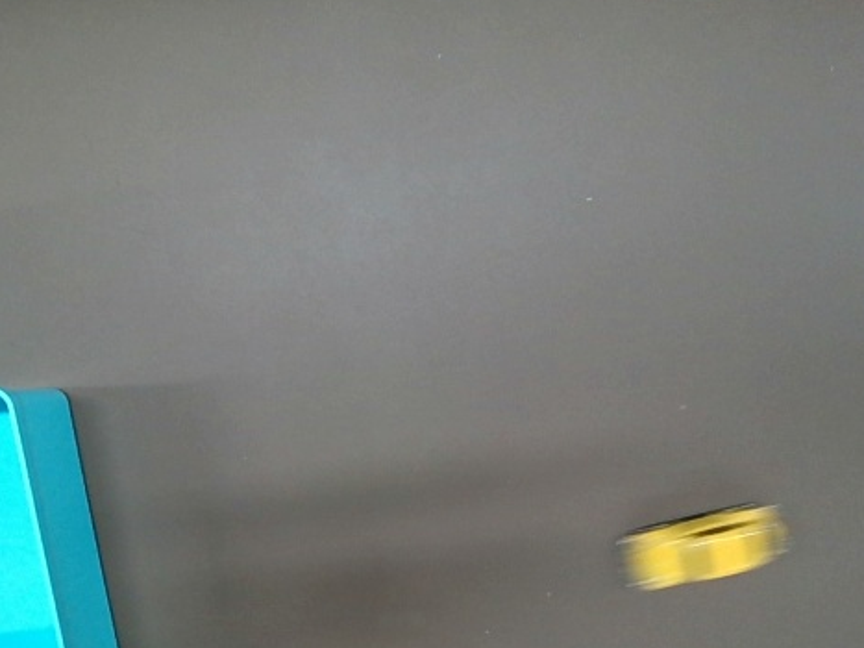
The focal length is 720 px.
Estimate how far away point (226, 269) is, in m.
0.551
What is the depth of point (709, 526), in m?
0.551
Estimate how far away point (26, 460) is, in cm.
48.2
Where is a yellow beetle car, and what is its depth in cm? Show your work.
Position in the image: (731, 541)
Opposite edges: (623, 565), (784, 529)
Apparent size = √((784 − 623)² + (565 − 529)²) = 165 px
True size ≈ 12.9 cm
Depth = focal length × true size / apparent size = 720 × 12.9 / 165 = 56.3 cm
